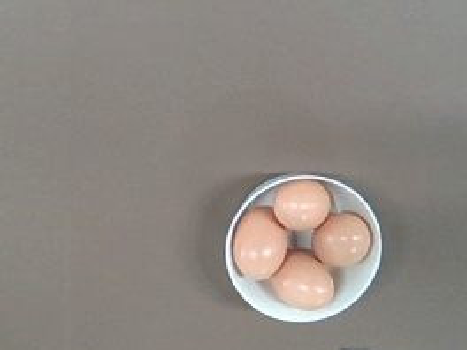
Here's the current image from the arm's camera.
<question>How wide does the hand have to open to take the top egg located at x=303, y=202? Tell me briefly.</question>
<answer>Around 4 cm across.</answer>
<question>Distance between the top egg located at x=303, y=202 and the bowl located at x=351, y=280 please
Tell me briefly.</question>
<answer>Around 9 cm, point to point.</answer>
